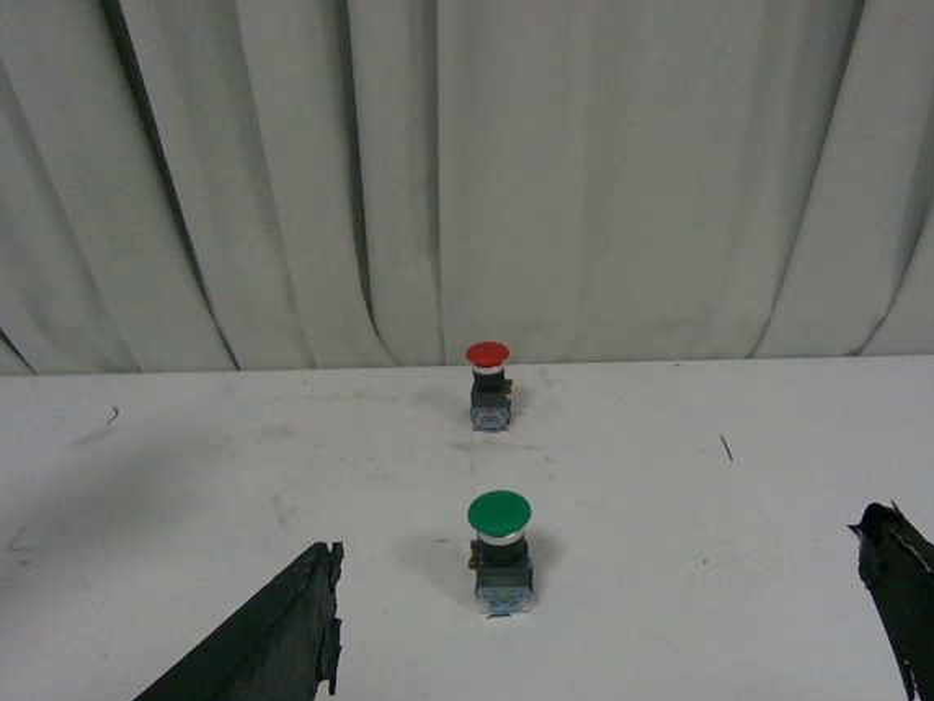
Question: width check, the green button at 498,513 vs 20 millimeters: is it wider
Answer: Yes.

Question: For the red-capped button at 484,355 and the green button at 498,513, whose distance to the camera is larger?
Answer: The red-capped button lies farther out.

